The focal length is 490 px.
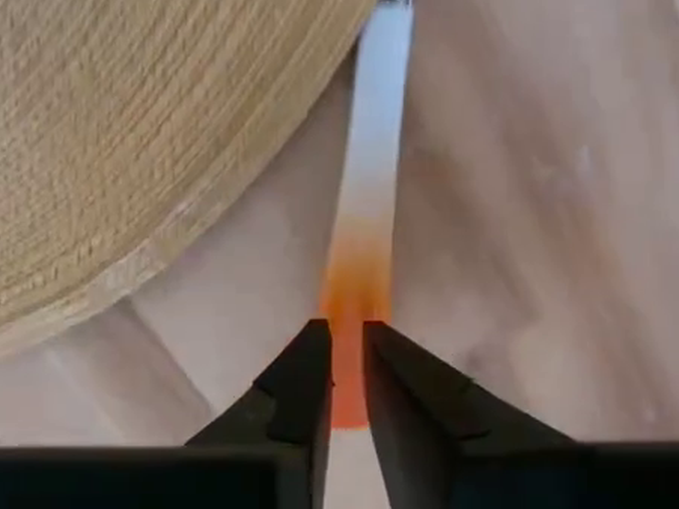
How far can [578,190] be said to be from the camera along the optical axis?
0.367 feet

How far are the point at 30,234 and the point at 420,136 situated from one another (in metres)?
0.096

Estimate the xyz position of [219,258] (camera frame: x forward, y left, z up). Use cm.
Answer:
(11.7, 2.9, -0.1)

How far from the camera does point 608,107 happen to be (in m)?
0.106

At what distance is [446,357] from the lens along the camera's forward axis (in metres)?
0.126

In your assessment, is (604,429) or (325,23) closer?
(325,23)

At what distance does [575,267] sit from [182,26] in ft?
0.337

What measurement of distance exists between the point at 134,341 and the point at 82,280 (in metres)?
0.020

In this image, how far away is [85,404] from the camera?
132 millimetres

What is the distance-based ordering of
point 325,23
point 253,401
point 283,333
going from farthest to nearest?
point 283,333 → point 325,23 → point 253,401

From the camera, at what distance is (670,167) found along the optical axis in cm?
11.0

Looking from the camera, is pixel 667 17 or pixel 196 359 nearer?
pixel 667 17

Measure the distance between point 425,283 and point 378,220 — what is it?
0.067ft

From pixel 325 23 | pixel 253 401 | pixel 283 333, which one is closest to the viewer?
pixel 253 401

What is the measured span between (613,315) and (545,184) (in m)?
0.038

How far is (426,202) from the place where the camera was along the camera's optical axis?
0.370ft

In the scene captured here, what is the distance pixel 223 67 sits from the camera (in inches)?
4.05

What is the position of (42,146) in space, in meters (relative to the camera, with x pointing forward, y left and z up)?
(0.108, 0.068, 0.025)

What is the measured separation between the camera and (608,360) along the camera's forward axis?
126mm

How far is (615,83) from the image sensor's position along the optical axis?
0.343ft

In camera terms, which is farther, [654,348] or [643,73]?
[654,348]

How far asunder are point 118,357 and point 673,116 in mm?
142

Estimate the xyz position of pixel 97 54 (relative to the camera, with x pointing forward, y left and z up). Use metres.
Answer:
(0.102, 0.052, 0.043)
